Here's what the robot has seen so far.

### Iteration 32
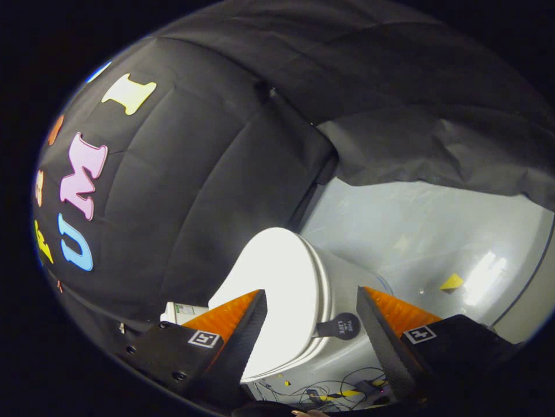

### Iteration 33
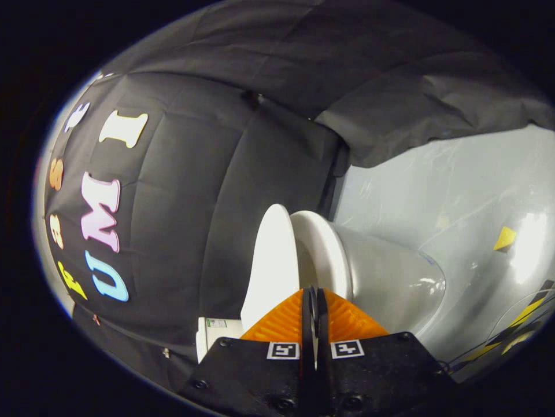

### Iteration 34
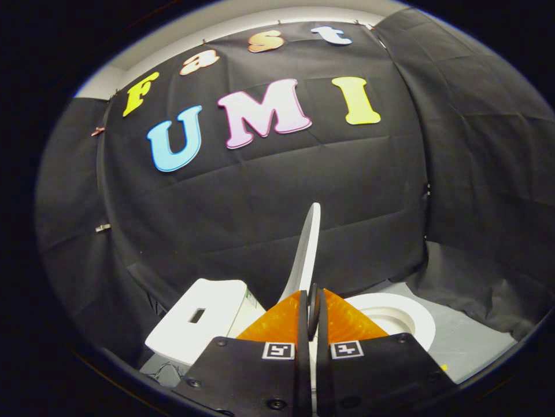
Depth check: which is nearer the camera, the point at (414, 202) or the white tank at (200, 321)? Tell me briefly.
the white tank at (200, 321)
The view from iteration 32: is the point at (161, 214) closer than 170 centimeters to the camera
yes
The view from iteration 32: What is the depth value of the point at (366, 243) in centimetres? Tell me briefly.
69.5 centimeters, roughly.
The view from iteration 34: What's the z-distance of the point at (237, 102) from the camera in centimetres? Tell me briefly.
I'd say 69.3 centimeters.
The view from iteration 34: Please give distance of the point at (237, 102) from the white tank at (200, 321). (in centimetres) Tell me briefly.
92.4 centimeters or so.
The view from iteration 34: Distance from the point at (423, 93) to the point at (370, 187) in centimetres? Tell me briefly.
I'd say 68.2 centimeters.
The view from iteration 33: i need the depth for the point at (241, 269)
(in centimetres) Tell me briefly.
92.7 centimeters, roughly.
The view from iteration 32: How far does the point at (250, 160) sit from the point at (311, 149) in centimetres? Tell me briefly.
Roughly 35.7 centimeters.
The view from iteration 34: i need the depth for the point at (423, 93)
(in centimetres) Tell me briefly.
It's about 52.2 centimeters away.
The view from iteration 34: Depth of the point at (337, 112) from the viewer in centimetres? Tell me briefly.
Close to 68.7 centimeters.
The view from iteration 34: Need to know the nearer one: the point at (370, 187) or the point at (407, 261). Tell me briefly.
That would be the point at (370, 187).
